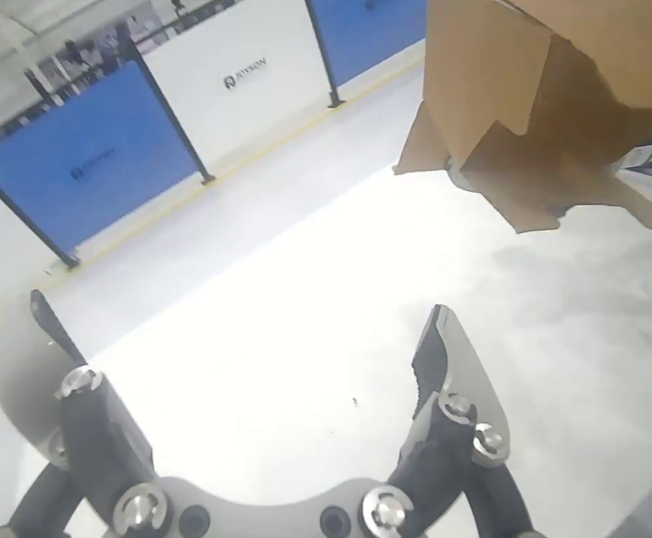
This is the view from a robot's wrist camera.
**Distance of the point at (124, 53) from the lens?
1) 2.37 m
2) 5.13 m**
1

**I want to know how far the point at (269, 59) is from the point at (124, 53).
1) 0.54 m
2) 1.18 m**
2

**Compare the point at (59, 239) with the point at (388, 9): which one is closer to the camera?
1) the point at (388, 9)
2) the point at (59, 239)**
2

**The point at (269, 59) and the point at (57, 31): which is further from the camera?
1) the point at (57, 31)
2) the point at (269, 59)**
1

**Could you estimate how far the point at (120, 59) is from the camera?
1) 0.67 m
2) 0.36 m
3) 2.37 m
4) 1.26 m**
3

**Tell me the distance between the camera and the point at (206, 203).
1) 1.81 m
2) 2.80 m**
2

